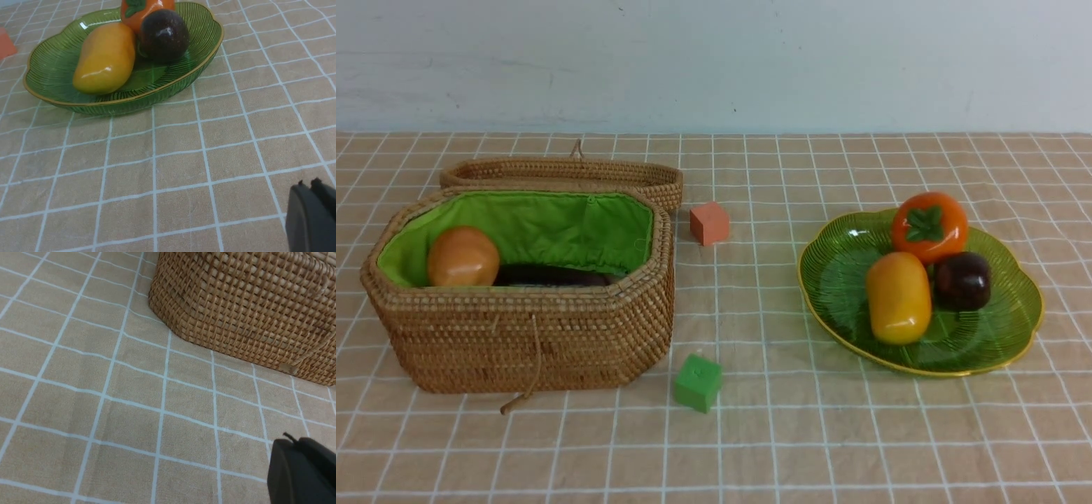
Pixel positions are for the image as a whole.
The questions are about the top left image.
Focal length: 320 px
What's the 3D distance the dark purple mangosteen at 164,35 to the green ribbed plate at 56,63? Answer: The direct distance between the dark purple mangosteen at 164,35 and the green ribbed plate at 56,63 works out to 0.168 m.
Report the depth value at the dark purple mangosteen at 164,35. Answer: Along the camera's viewing axis, the dark purple mangosteen at 164,35 is 0.380 m out.
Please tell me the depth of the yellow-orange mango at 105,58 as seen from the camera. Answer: The yellow-orange mango at 105,58 sits 0.366 m from the camera.
